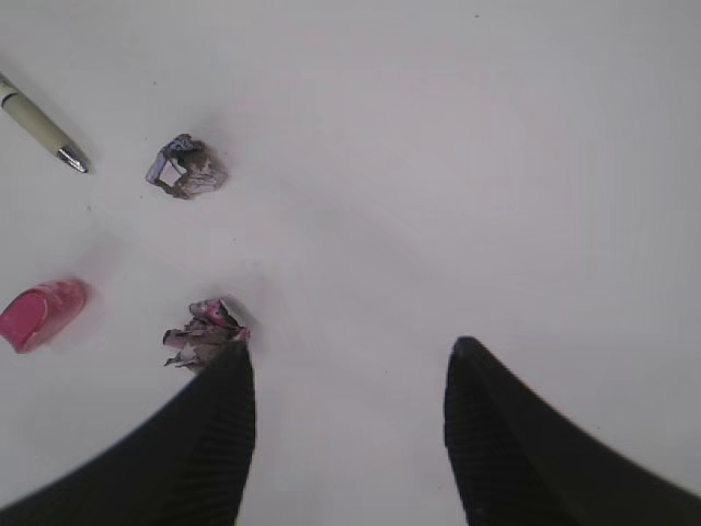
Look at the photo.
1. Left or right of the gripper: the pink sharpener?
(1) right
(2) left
2
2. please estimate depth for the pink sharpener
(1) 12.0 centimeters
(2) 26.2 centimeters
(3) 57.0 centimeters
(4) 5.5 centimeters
2
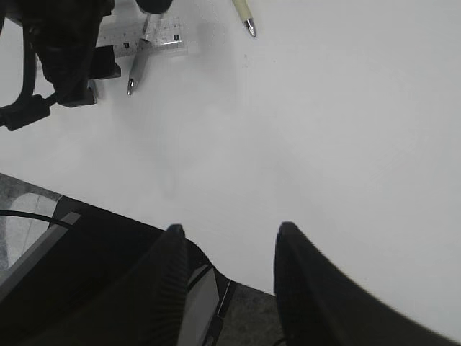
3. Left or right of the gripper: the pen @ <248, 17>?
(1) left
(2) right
2
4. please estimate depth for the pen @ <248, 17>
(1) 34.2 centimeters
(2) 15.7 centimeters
1
